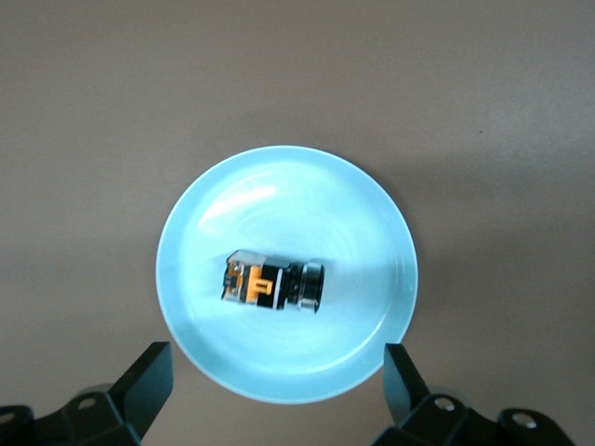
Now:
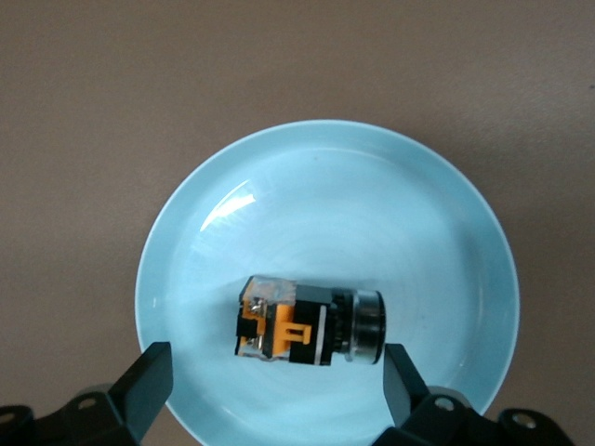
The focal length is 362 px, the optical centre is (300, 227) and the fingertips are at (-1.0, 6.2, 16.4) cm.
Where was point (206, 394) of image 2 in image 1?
[202, 329]
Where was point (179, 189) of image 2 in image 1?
[191, 186]
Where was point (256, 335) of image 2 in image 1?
[236, 286]
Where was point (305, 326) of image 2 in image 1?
[268, 282]
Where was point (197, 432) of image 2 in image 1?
[195, 355]
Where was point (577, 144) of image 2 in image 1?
[470, 171]
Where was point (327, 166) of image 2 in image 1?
[295, 176]
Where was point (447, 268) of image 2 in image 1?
[375, 253]
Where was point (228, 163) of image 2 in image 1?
[225, 171]
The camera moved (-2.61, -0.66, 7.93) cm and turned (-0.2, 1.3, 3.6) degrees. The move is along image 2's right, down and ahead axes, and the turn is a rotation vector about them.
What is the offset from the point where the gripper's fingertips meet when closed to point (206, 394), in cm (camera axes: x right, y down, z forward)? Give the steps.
Match in image 1: (202, 329)
Lens distortion: small
Corrected for the turn = (202, 329) rotated by (0.2, -1.3, -3.6) degrees = (200, 335)
Shift in y = 335 − 394 = -59 px
Pixels from centre = 335 − 227 = 108 px
Depth = (focal length × move down − pixels from centre × move ahead) ÷ shift = (362 × (-0.66) − 108 × 7.93) ÷ (-59) = (-238.92 − 856.44) ÷ (-59) = -1095.36 ÷ (-59) = 18.6 cm
Right of the camera = (x − centre x) × depth ÷ focal length = (206 − 300) × 18.6 ÷ 362 = -4.8 cm
Down from the camera = (y − centre y) × depth ÷ focal length = (394 − 227) × 18.6 ÷ 362 = 8.6 cm
Offset = (right, down, depth) − fingertips = (-4.8, 8.6, 18.6) − (-1.0, 6.2, 16.4) = (-3.8, 2.4, 2.2) cm
Between the fingers? no
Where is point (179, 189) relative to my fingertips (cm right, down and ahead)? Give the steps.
Match in image 1: (191, 186)
Lens distortion: small
Corrected for the turn = (191, 186) rotated by (0.2, -1.3, -3.6) degrees = (180, 192)
Shift in y = 192 − 189 = 3 px, too small to triangulate
Estimated depth ≈ 16.9 cm
Right of the camera = (x − centre x) × depth ÷ focal length = (179 − 300) × 16.9 ÷ 362 = -5.6 cm
Down from the camera = (y − centre y) × depth ÷ focal length = (189 − 227) × 16.9 ÷ 362 = -1.8 cm
Offset = (right, down, depth) − fingertips = (-5.6, -1.8, 16.9) − (-1.0, 6.2, 16.4) = (-4.6, -8.0, 0.5) cm
Between the fingers? no
